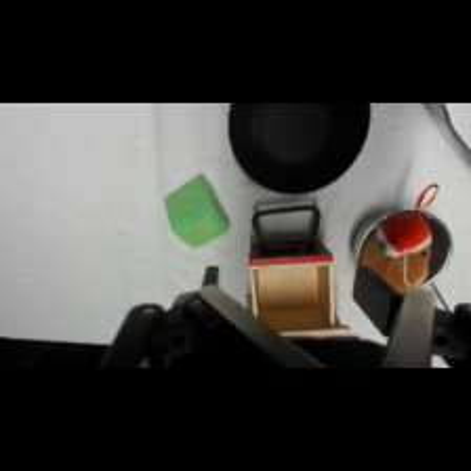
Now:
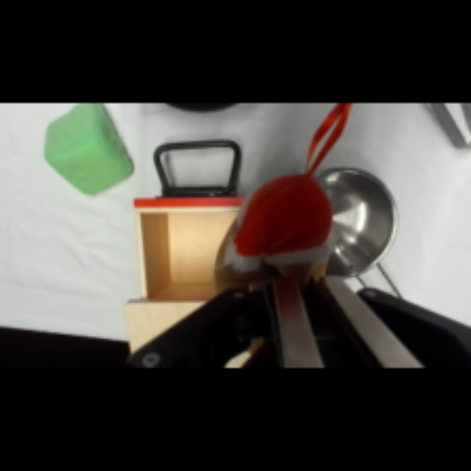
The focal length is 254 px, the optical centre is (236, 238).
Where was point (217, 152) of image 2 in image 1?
[298, 212]
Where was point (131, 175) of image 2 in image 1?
[228, 231]
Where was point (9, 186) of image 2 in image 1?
[131, 242]
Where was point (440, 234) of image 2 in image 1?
out of view
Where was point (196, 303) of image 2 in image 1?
[299, 333]
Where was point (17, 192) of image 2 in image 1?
[137, 247]
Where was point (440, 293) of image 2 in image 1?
out of view
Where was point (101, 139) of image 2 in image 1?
[214, 212]
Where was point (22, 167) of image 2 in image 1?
[141, 228]
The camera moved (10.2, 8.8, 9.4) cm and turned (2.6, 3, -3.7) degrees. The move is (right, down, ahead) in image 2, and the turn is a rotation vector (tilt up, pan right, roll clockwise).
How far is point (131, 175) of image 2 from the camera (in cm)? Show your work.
Same point in image 1: (228, 231)
Lens distortion: small
Corrected for the turn = (228, 231) rotated by (-2.6, -3, 3.7) degrees = (215, 242)
Disparity in x = 215 − 131 = 84 px
Pixels from centre = 215 − 236 = -21 px
Depth = (focal length × move right − pixels from centre × move ahead) / disparity = (254 × 10.2 − (-21) × 9.4) / 84 = (2590.8 − (-197.4)) / 84 = 2788.2 / 84 = 33.2 cm
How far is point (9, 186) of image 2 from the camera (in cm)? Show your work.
Same point in image 1: (131, 242)
Lens distortion: small
Corrected for the turn = (131, 242) rotated by (-2.6, -3, 3.7) degrees = (115, 246)
Disparity in x = 115 − 9 = 106 px
Pixels from centre = 115 − 236 = -121 px
Depth = (focal length × move right − pixels from centre × move ahead) / disparity = (254 × 10.2 − (-121) × 9.4) / 106 = (2590.8 − (-1137.4)) / 106 = 3728.2 / 106 = 35.2 cm
